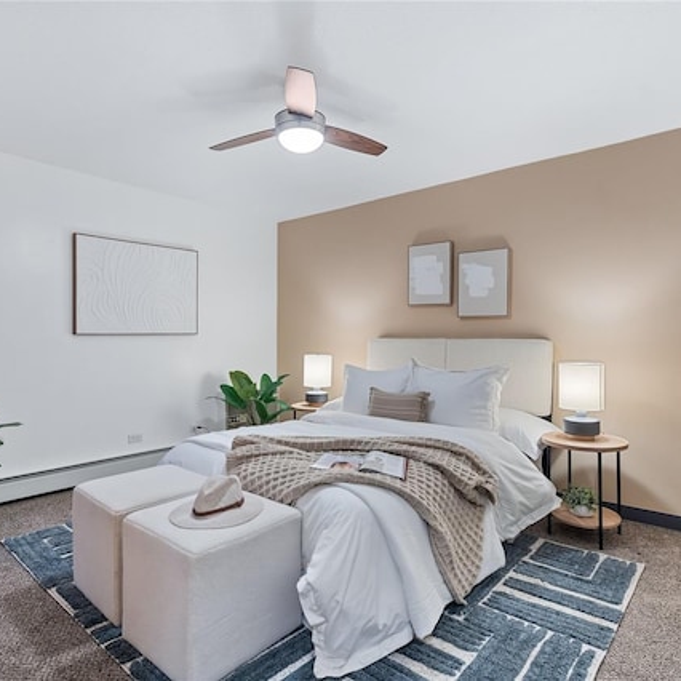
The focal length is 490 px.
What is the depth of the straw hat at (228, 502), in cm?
196.3
